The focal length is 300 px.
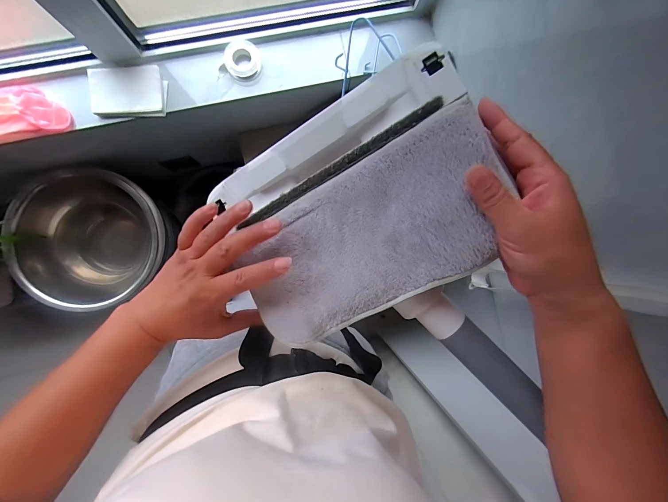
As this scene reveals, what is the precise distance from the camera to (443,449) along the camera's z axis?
577 millimetres

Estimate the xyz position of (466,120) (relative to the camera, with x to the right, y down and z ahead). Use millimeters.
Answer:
(99, -97, 227)

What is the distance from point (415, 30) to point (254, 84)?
37.8 cm

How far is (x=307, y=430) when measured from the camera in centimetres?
24.1

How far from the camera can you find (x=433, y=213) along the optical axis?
9.28 inches

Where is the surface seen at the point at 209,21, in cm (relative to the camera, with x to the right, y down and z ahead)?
(-25.2, -46.4, 61.3)

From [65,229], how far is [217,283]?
31.74 inches

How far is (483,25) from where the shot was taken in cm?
66.7

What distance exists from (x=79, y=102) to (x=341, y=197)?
25.42 inches

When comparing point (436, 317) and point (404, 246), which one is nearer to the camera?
point (404, 246)

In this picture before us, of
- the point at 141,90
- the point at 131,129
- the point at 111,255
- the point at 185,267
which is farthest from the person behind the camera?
the point at 111,255

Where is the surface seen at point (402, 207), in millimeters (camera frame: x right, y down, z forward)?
(55, -34, 242)

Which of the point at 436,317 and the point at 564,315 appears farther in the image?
the point at 436,317

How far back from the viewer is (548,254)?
197 mm

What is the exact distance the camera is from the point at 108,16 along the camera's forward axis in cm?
50.5

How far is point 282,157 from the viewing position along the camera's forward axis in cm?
27.7

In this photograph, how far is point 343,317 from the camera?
261mm

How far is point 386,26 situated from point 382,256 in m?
0.66

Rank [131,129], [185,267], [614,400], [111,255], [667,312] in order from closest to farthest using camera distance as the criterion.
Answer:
1. [614,400]
2. [185,267]
3. [667,312]
4. [131,129]
5. [111,255]

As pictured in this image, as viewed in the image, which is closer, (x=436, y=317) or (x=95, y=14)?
(x=436, y=317)

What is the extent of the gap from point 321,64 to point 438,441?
0.81m

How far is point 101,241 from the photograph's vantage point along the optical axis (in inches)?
33.35

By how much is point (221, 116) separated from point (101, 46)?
12.31 inches
